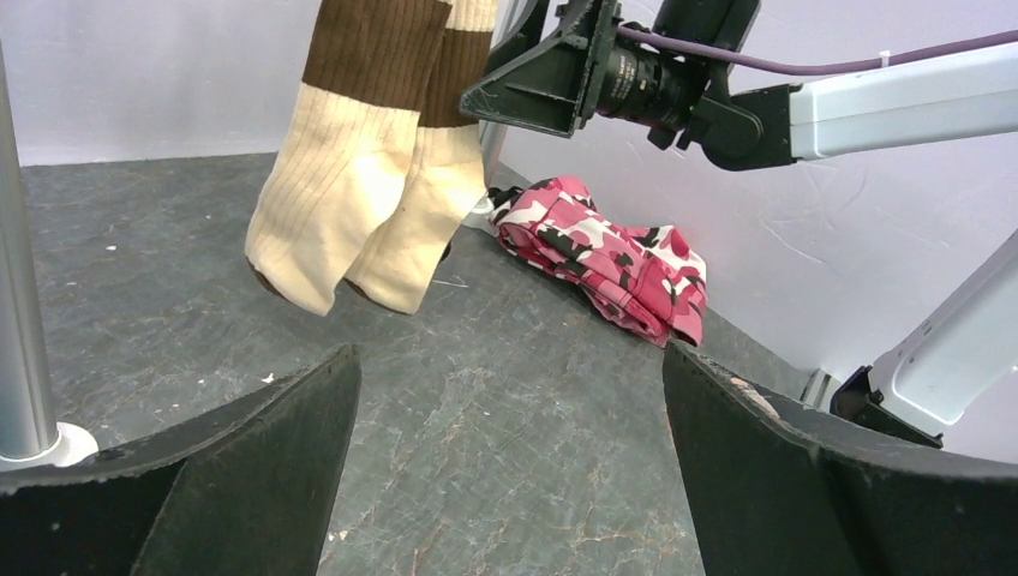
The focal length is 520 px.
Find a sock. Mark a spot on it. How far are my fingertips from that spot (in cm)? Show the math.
Where the fingertips would meet: pixel (510, 354), depth ≈ 14.9 cm
Sock: pixel (337, 179), depth ≈ 33.5 cm
Ahead = object depth − fingertip depth = 33.5 − 14.9 = 18.6 cm
Right of the fingertips ≈ -11.4 cm
Down from the fingertips ≈ -9.0 cm
Distance = √(ahead² + right² + down²) = √(18.6² + (-11.4)² + (-9.0)²) = 23.6 cm
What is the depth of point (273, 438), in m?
0.094
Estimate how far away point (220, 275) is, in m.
0.482
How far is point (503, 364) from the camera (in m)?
0.527
